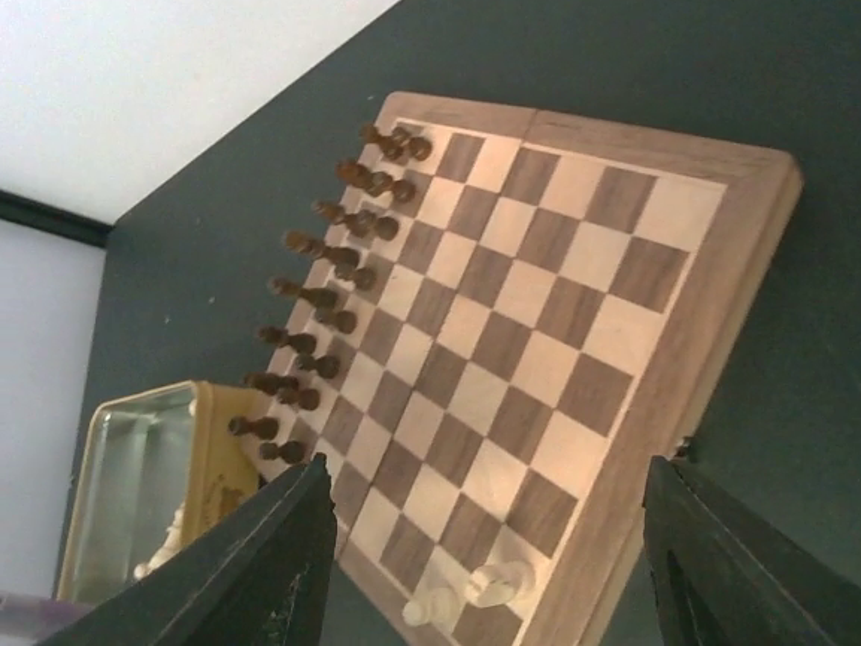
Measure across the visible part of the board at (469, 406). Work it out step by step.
Actual size ≈ 28.5 cm
Opposite edges: (380, 609), (595, 121)
Size in pixels = √((595 - 380)² + (609 - 121)²) = 533 px
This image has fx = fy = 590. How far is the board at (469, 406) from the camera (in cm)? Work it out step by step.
Depth = focal length · actual size / size in pixels = 590 · 28.5 / 533 = 31.5 cm
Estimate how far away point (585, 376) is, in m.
0.276
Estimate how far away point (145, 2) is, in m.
0.513
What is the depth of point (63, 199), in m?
0.772
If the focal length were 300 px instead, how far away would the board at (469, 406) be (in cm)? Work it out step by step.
Depth = focal length · actual size / size in pixels = 300 · 28.5 / 533 = 16.0 cm
